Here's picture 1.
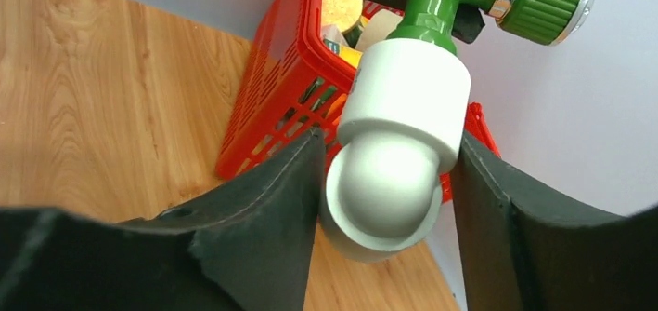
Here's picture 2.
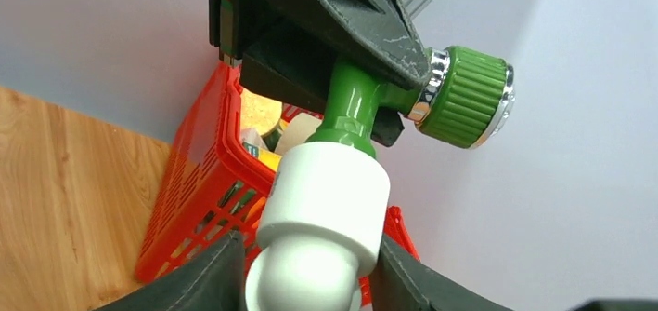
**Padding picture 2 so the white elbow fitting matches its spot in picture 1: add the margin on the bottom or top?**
bottom

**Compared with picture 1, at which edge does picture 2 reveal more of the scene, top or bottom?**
top

